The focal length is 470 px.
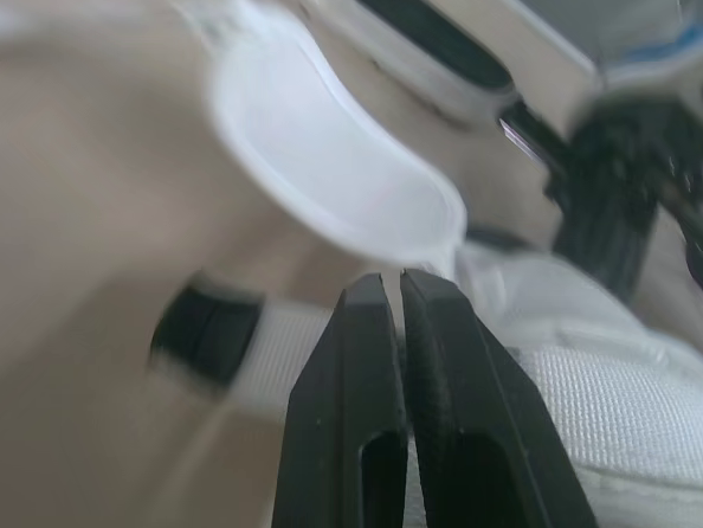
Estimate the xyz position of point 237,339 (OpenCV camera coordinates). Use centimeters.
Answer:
(-2.5, 1.6, 10.2)

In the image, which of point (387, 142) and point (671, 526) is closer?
point (671, 526)

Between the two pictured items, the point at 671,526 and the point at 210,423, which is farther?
the point at 210,423

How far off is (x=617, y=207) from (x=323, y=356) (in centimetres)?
17.4

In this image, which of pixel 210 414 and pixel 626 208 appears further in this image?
pixel 626 208

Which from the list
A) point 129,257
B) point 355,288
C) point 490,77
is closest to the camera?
point 355,288

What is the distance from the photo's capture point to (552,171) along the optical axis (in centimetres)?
21.6

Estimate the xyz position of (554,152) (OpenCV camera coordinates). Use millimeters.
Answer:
(93, -51, 213)

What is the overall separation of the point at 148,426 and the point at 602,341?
0.325 ft

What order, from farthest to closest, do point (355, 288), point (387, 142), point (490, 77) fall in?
point (490, 77), point (387, 142), point (355, 288)

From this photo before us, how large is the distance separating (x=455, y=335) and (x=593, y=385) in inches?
1.41

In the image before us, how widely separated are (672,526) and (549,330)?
0.134 ft

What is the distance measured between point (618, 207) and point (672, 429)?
13.6cm

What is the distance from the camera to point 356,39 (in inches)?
10.35

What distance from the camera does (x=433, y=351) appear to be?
0.066 meters

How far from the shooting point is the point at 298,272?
0.145 meters

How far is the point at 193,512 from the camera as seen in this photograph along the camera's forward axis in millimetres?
95

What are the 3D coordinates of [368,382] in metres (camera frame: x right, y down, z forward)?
(0.002, 0.016, 0.062)

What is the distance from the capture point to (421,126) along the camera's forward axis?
262 mm

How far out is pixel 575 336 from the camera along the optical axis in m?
0.101

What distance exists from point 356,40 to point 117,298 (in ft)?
0.694

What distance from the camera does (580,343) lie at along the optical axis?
9.8cm

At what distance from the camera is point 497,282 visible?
129mm
